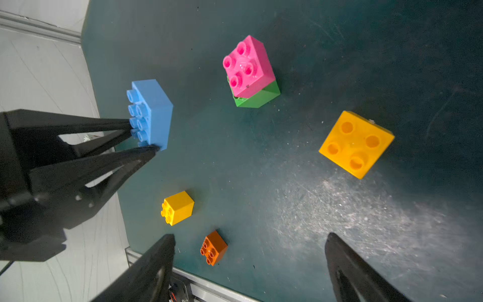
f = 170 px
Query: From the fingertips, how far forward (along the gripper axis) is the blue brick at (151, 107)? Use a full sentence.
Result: In the pointing direction, the distance still to close between the jaws and the blue brick at (151, 107) is 0.076 meters.
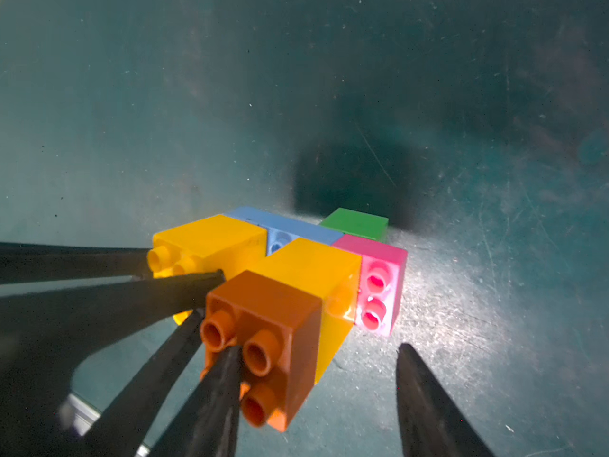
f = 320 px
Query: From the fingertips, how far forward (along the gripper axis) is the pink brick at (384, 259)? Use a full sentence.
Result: In the pointing direction, the distance still to close between the jaws and the pink brick at (384, 259) is 0.037 meters.
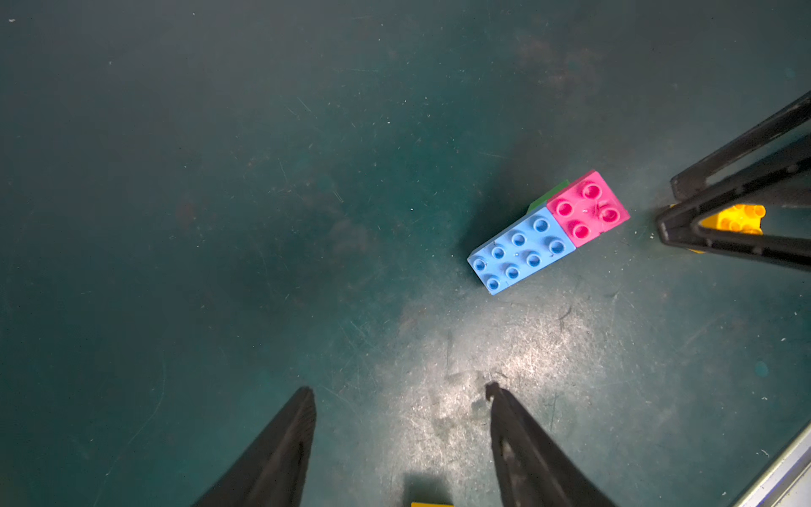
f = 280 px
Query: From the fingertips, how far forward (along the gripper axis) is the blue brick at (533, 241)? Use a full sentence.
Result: In the pointing direction, the distance still to close between the jaws and the blue brick at (533, 241) is 0.093 meters.
